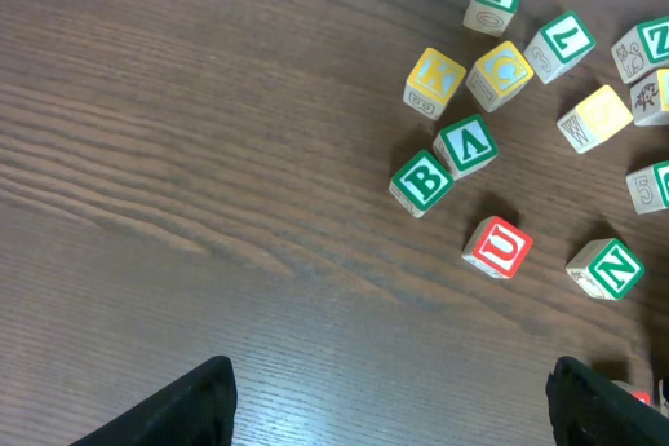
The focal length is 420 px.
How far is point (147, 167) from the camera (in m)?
0.287
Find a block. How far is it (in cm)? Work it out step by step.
Pixel: (562, 44)
Edges: (544, 26), (573, 66)
Size in the image = sqrt((573 - 544)**2 + (66 - 26)**2) = 49 px
Actual size ~ 3.3 cm
Depth = focal length * actual size / size in the image = 420 * 3.3 / 49 = 28.3 cm
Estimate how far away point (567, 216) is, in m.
0.301
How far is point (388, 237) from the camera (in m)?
0.292
